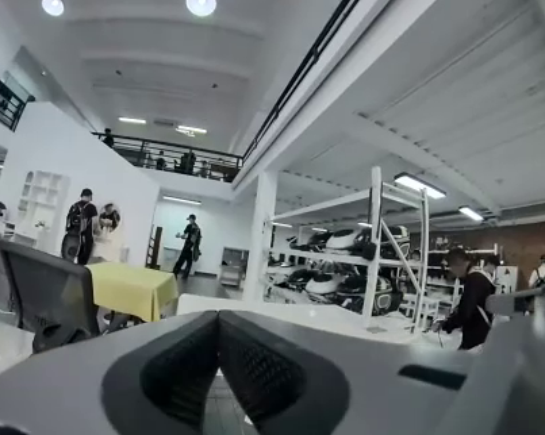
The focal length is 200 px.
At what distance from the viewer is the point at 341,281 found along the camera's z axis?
1.71m

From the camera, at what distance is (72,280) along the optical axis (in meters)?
0.45

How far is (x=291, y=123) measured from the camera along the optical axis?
7.561 ft

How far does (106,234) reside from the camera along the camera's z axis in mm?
2813

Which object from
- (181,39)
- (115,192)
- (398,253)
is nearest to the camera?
(398,253)

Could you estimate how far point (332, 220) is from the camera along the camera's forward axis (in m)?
2.48

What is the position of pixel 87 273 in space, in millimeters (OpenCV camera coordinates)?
(-591, 195, 479)

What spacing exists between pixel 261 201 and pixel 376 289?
1991 mm

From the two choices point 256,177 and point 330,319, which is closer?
point 330,319

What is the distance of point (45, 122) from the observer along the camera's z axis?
227.2 cm

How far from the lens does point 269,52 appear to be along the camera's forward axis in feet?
12.54

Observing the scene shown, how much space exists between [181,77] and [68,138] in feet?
11.93

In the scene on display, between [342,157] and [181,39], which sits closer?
[342,157]

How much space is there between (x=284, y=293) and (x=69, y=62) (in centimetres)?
778.2

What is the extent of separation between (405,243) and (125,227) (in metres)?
3.86

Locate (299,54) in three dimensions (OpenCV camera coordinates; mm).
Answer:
(640, -2890, 3184)

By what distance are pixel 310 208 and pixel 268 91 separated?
3621mm

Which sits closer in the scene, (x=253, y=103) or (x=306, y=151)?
(x=306, y=151)

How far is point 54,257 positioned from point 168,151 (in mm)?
5353

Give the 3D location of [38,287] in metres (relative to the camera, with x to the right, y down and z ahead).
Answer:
(-0.853, 0.284, 0.428)

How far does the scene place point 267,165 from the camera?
2.97 m

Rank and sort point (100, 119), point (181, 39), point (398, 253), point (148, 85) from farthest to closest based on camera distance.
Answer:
point (100, 119)
point (148, 85)
point (181, 39)
point (398, 253)

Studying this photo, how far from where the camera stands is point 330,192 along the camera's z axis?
424.5cm
